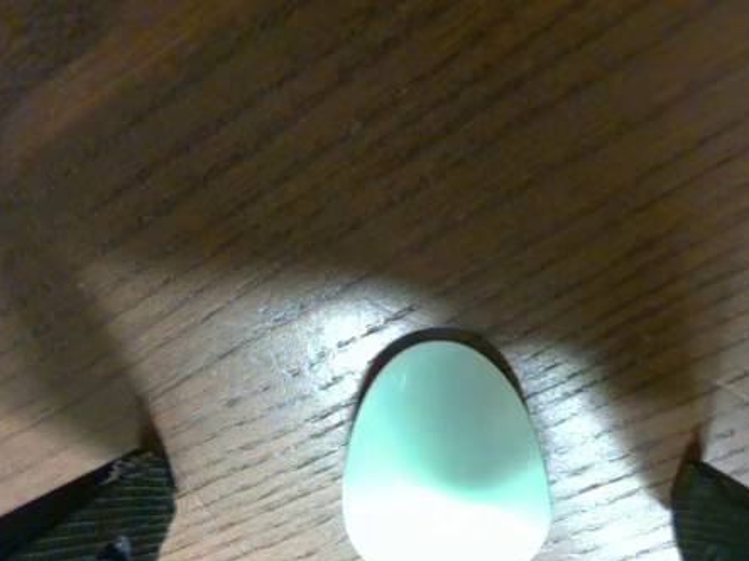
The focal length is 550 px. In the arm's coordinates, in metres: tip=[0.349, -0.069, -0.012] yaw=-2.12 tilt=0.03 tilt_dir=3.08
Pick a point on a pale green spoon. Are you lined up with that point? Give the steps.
Pale green spoon: at (447, 495)
Spot straight below the gripper: (413, 503)
Error right in the image ≈ 0.006 m
Error up in the image ≈ 0.006 m
Image right, in the arm's axes = (cos(yaw), sin(yaw)) = (cos(-2.12), sin(-2.12)) = (-0.522, -0.853)
Image up, in the arm's axes = (-sin(yaw), cos(yaw)) = (0.853, -0.522)
Move = error right × image right + error up × image up = 0.006 × (-0.522, -0.853) + 0.006 × (0.853, -0.522) = (0.002, -0.008) m
New position = tip + move = (0.349, -0.069) + (0.002, -0.008) = (0.351, -0.077) m
Length of the move = √(0.002² + (-0.008)²) = 0.008 m
Lined up (within 0.02 m)? 0.008 < 0.02, so yes
